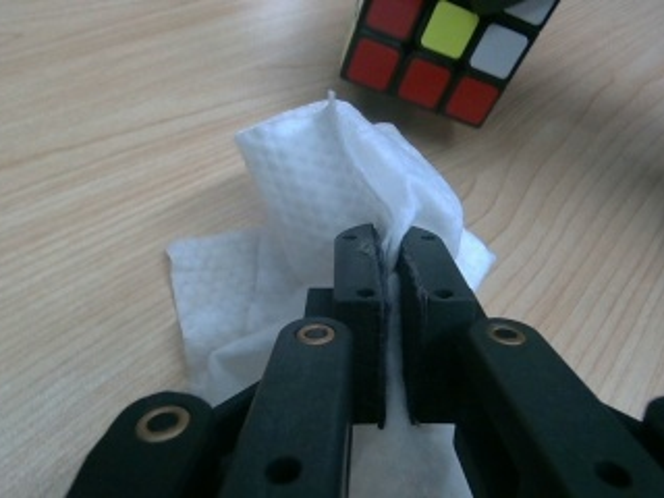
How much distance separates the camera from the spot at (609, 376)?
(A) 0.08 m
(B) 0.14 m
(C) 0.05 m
(B)

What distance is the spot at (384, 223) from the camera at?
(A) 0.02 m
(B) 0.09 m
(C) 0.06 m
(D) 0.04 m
(B)

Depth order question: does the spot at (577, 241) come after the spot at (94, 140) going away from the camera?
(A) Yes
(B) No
(A)

